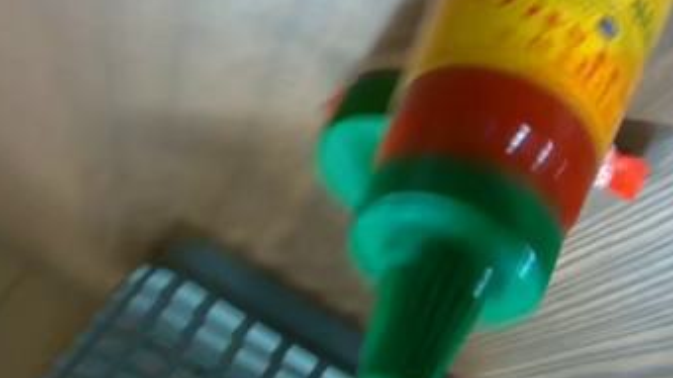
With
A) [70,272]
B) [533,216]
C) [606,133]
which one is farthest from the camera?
[70,272]

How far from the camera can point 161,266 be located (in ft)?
1.754

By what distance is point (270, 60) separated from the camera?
34.1 cm

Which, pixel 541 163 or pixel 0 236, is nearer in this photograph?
pixel 541 163

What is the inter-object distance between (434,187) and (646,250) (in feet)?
0.844

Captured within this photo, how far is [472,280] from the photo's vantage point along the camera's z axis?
0.112 meters

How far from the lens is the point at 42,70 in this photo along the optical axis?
0.450 meters

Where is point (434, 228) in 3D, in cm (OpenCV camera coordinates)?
(1.7, 0.7, 11.3)

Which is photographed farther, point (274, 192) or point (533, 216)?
point (274, 192)

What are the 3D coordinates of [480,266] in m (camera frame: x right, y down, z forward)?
(0.025, 0.014, 0.112)

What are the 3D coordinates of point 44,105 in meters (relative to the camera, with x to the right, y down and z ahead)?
(-0.217, -0.061, 0.488)

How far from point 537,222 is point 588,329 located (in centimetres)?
32.6

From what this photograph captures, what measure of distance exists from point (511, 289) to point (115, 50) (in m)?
0.338

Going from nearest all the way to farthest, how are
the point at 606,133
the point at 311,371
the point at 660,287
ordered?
the point at 606,133
the point at 660,287
the point at 311,371

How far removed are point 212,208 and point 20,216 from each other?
1.093 ft

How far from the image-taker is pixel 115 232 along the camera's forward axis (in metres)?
0.633

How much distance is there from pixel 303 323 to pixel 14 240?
1.465 ft

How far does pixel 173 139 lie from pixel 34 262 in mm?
502

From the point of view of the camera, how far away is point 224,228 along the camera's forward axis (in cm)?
51.9

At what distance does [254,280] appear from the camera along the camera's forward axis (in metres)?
0.553

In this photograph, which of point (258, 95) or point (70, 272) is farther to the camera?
point (70, 272)

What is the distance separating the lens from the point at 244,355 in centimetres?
51.1

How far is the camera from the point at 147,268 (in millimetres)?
533
